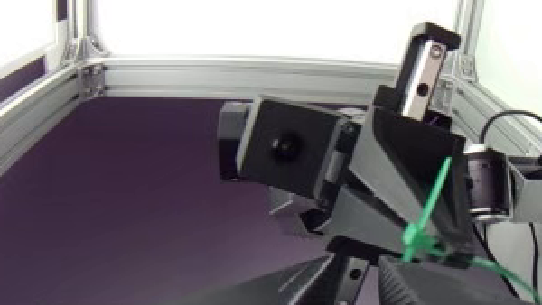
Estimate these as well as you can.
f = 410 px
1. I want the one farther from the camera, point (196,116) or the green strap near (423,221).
Point (196,116).
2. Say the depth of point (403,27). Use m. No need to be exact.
Approx. 0.73m.
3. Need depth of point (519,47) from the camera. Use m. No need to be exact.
Approx. 0.53m.
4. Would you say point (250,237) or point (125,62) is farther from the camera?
Point (250,237).
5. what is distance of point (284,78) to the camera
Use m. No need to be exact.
Approx. 0.75m.
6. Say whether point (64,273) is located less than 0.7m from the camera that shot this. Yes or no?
No.
